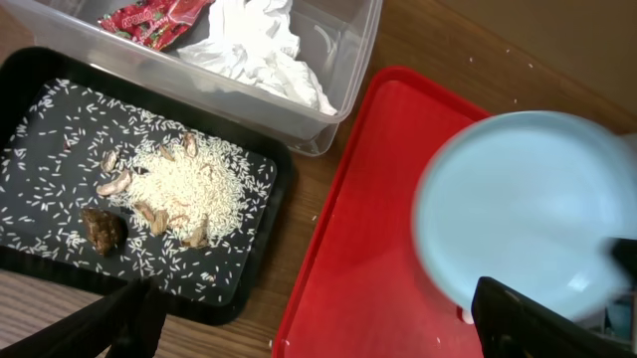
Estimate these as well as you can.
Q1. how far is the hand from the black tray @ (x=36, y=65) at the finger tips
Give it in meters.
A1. approx 0.368 m

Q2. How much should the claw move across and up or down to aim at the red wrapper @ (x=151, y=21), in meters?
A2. Slide 0.184 m to the left and 0.074 m up.

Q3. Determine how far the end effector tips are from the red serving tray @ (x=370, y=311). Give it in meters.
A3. The gap is 0.302 m.

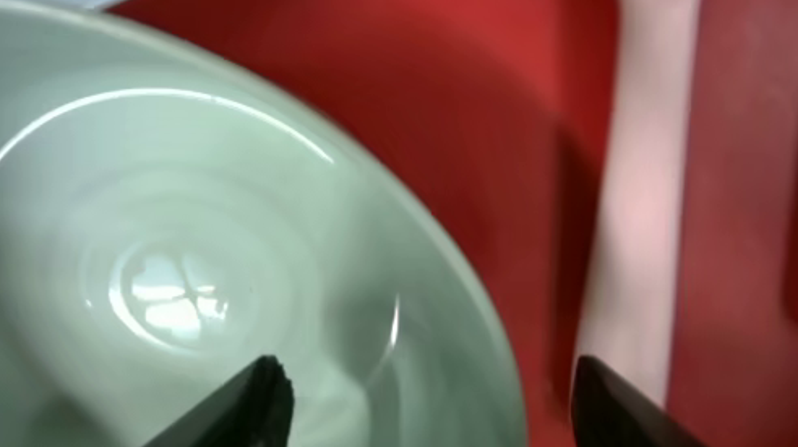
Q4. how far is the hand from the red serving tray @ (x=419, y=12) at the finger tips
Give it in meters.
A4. approx 0.066 m

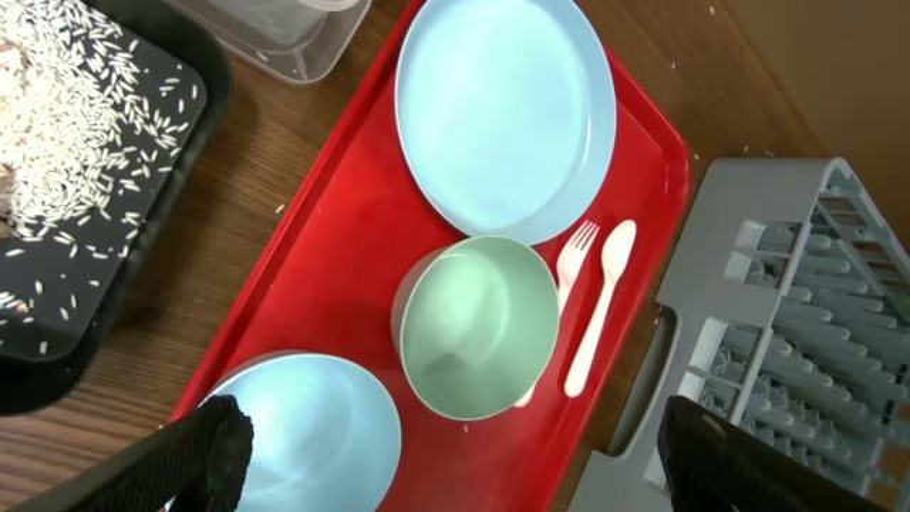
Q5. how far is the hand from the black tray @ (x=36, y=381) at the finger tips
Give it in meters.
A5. approx 0.228 m

